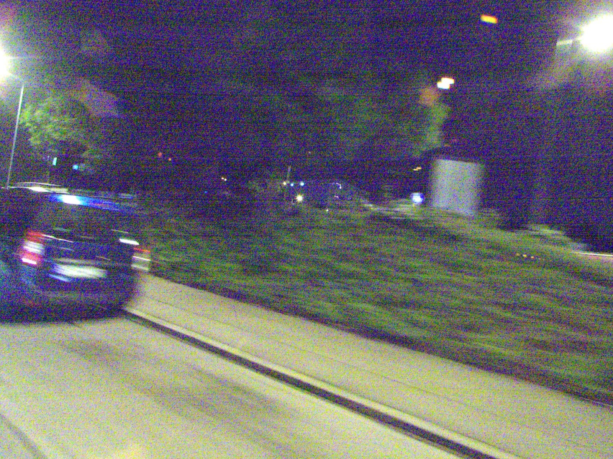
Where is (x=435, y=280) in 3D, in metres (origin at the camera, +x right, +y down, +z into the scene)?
(2.78, 1.06, 8.07)

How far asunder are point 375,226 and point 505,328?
219 inches

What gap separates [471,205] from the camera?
12143 millimetres

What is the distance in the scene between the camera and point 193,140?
19214mm

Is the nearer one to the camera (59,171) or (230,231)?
(230,231)

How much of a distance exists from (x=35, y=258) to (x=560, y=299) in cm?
843

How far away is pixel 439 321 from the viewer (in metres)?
6.66

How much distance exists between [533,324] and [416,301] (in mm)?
2018

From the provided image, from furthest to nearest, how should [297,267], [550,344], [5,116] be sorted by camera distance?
[5,116] → [297,267] → [550,344]

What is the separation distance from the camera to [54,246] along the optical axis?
4899mm

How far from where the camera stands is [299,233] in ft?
39.2

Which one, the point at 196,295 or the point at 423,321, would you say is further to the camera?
the point at 196,295

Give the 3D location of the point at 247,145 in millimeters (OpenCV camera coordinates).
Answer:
(-1834, -2523, 11979)

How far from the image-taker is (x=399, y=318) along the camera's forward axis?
6.90 metres

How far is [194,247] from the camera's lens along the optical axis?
36.8 feet

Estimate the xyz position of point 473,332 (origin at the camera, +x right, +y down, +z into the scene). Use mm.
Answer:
(2908, 1728, 6448)

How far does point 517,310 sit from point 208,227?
954cm

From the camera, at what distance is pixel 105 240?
5.43 meters

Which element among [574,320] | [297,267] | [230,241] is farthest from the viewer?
[230,241]

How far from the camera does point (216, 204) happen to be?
15.8 metres

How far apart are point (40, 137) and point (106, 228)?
22.5 m

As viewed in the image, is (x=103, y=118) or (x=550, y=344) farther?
(x=103, y=118)

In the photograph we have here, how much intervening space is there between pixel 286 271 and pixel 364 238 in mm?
2619
